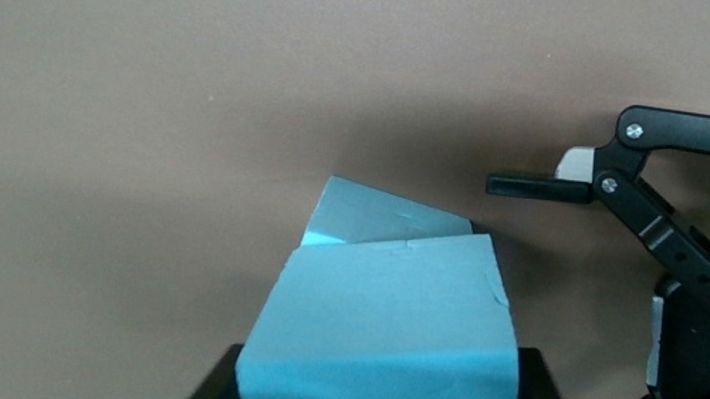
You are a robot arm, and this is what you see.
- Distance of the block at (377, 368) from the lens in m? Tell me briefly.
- The block at (377, 368) sits about 0.12m away.
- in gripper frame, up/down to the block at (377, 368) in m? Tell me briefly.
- You need 0.02m up.
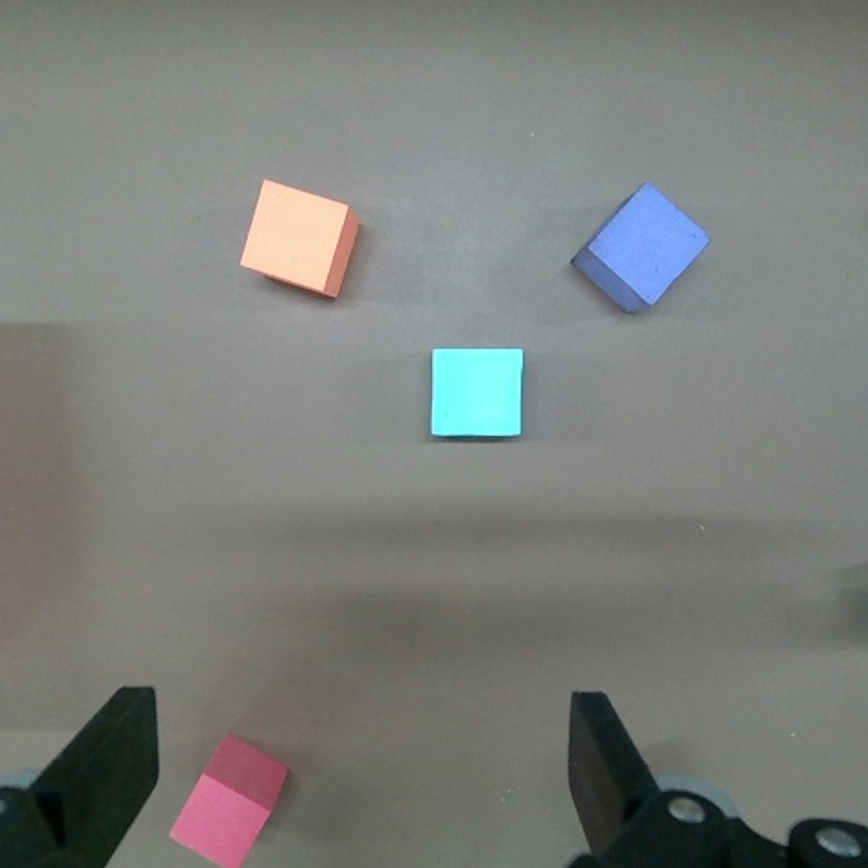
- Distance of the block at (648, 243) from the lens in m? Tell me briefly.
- The block at (648, 243) sits about 0.46m away.
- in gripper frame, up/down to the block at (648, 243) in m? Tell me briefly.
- You need 0.17m up.
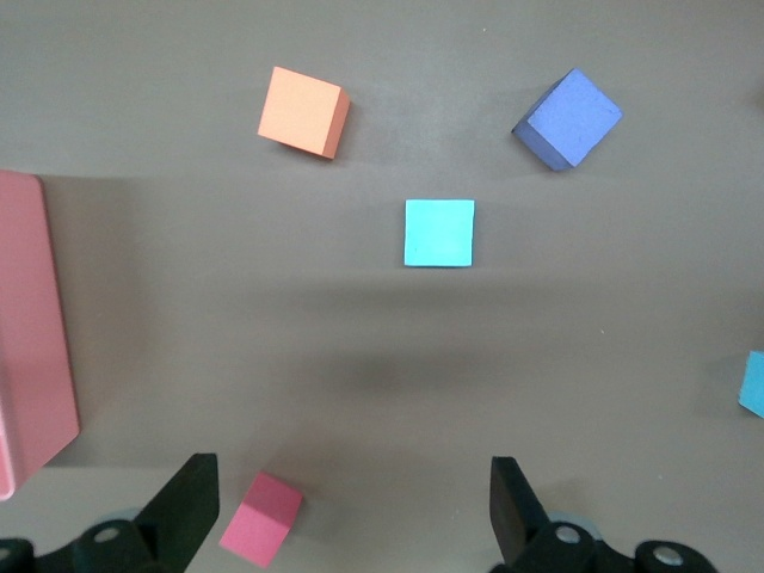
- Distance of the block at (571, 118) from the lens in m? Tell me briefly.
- The block at (571, 118) sits about 0.39m away.
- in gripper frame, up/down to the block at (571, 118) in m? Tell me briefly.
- You need 0.19m up.
